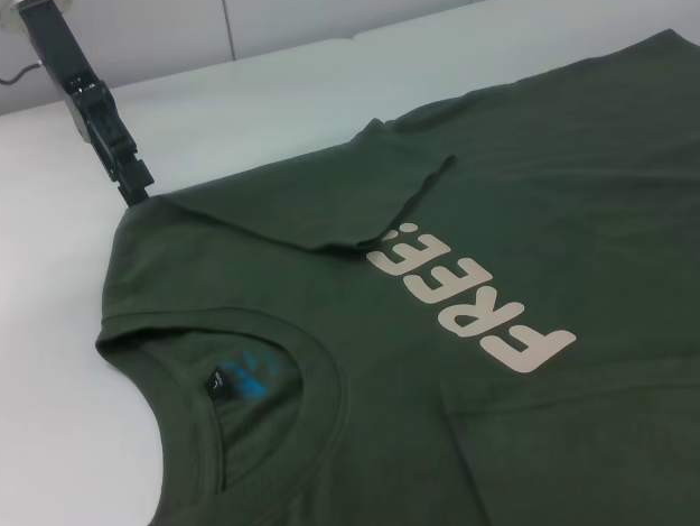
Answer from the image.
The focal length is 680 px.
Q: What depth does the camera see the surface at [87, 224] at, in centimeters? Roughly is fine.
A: roughly 56 centimeters
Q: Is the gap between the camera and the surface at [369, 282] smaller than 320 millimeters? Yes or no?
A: no
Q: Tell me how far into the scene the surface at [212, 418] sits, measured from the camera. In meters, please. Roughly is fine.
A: roughly 0.35 meters
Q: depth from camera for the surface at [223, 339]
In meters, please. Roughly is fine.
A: roughly 0.40 meters
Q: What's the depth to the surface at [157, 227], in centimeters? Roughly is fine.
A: roughly 53 centimeters
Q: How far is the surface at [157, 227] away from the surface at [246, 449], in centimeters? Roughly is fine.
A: roughly 25 centimeters
